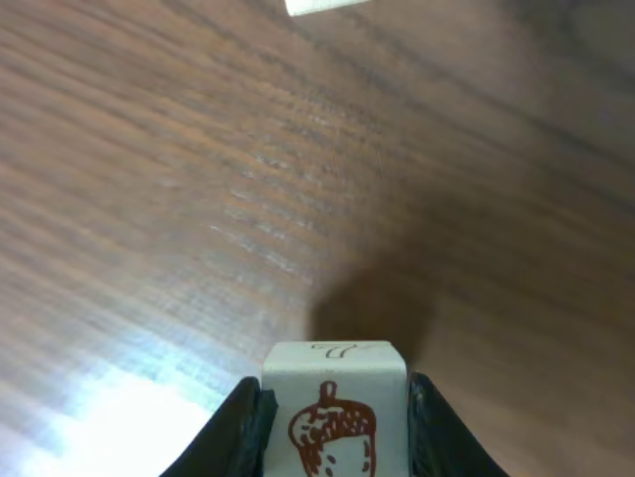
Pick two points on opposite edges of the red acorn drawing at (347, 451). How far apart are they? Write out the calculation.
Physical span: about 1.9 cm
Endpoints: (300, 412), (374, 474)
Apparent span = sqrt((374 - 300)^2 + (474 - 412)^2) = 97 px
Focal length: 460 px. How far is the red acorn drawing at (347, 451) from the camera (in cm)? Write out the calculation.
Depth = focal length * physical span / apparent span = 460 * 1.9 / 97 = 9.0 cm
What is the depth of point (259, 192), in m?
0.140
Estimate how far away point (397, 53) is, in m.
0.140
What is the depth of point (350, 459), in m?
0.091
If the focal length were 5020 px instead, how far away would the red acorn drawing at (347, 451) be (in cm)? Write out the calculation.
Depth = focal length * physical span / apparent span = 5020 * 1.9 / 97 = 98.3 cm
